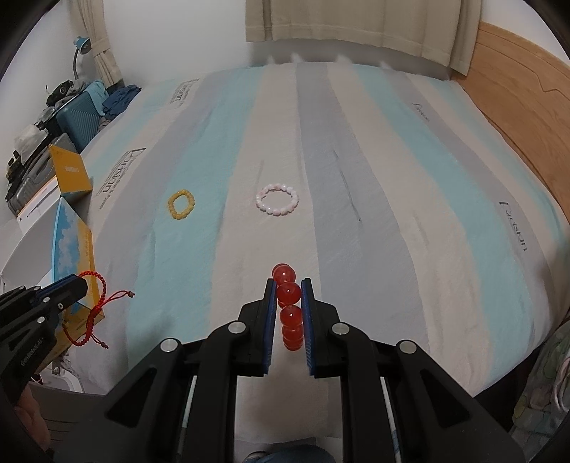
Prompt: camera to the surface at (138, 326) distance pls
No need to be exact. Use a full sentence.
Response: From where the picture was taken, the surface at (138, 326) is about 25 centimeters away.

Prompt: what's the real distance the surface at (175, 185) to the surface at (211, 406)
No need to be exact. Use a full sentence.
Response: A string stretched from the surface at (175, 185) to the surface at (211, 406) would measure 45 centimeters.

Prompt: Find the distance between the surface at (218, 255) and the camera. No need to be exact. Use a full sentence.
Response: The surface at (218, 255) sits 31 centimeters from the camera.

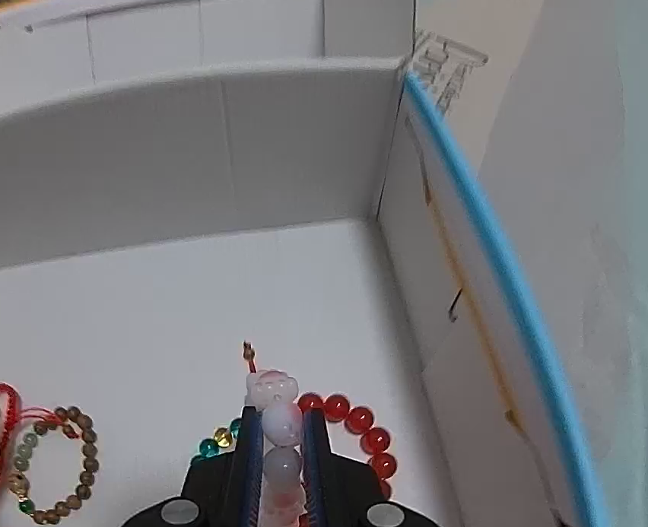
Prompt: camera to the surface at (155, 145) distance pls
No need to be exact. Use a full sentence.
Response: From where the picture was taken, the surface at (155, 145) is about 24 centimeters away.

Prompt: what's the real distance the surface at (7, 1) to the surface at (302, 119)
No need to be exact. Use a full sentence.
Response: A string stretched from the surface at (7, 1) to the surface at (302, 119) would measure 61 centimeters.

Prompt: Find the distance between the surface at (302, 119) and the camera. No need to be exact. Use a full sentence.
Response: The surface at (302, 119) sits 24 centimeters from the camera.

